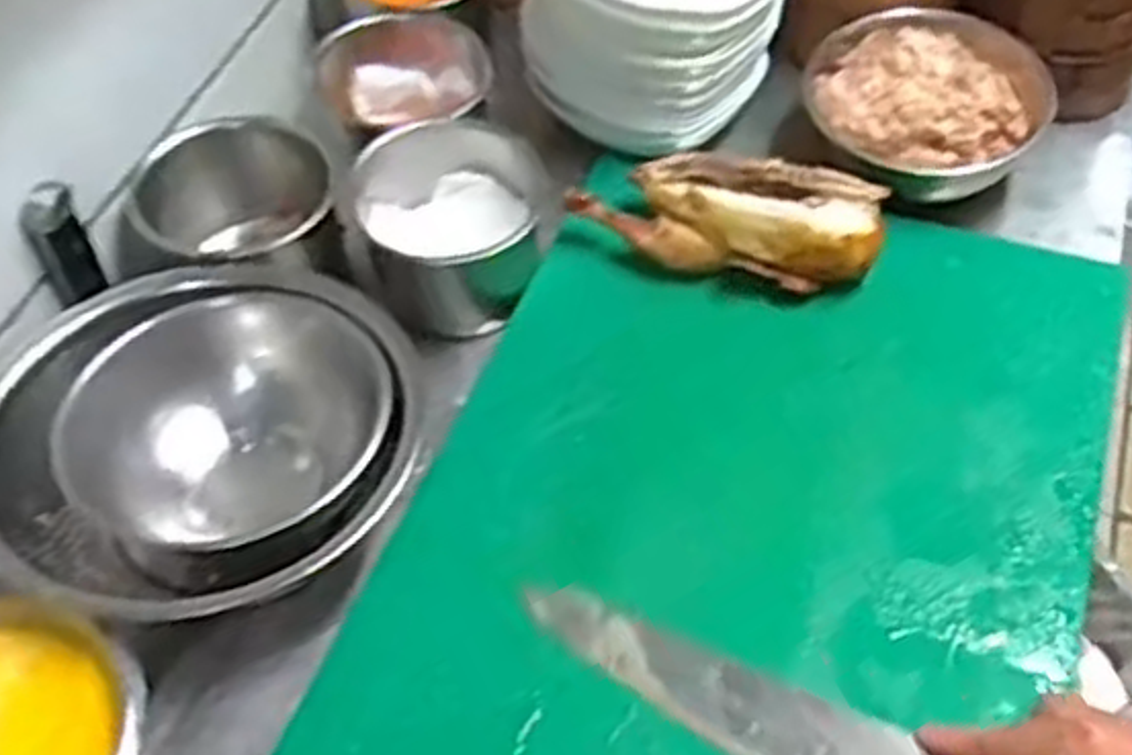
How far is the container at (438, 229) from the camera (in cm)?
80.9
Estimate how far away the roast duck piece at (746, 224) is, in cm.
81.4
